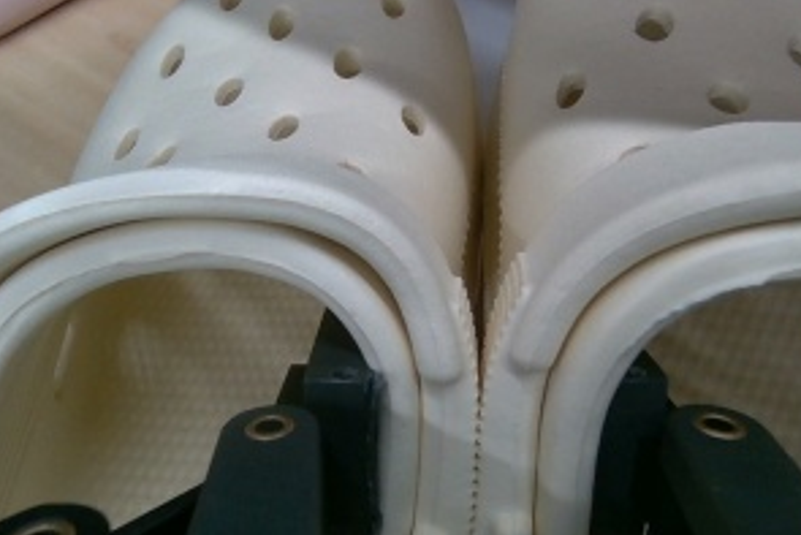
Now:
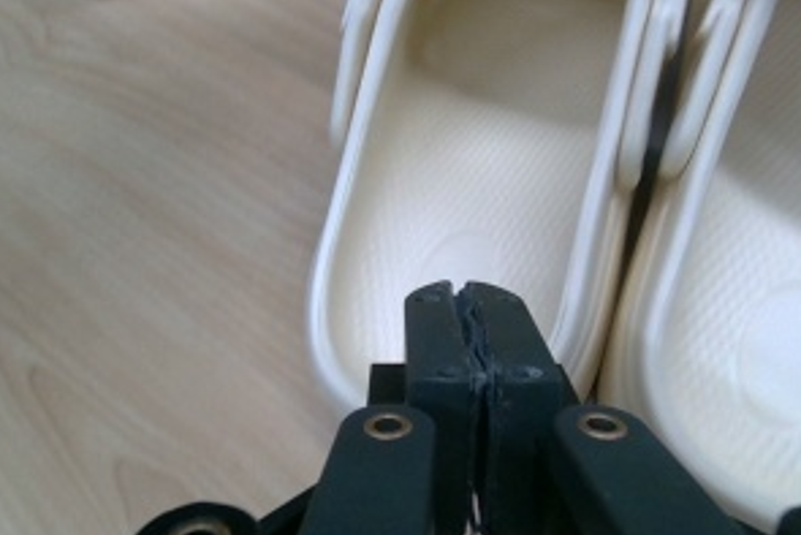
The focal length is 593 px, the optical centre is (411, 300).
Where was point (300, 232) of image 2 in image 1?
hidden
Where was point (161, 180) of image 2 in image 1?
out of view
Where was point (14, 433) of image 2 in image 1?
out of view
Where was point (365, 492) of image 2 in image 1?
on the gripper
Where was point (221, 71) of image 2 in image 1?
[61, 174]
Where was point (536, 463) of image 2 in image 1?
on the gripper
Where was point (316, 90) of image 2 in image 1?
hidden
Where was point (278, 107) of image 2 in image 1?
hidden
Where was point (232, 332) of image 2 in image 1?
hidden
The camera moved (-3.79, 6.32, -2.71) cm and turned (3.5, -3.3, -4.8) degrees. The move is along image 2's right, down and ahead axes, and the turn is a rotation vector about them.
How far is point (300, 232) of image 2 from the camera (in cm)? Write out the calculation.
In image 1: hidden, so can't triangulate
Depth by eye ~ 23.8 cm
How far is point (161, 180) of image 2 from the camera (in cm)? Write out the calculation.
In image 1: out of view, so can't triangulate
Depth by eye ~ 26.4 cm
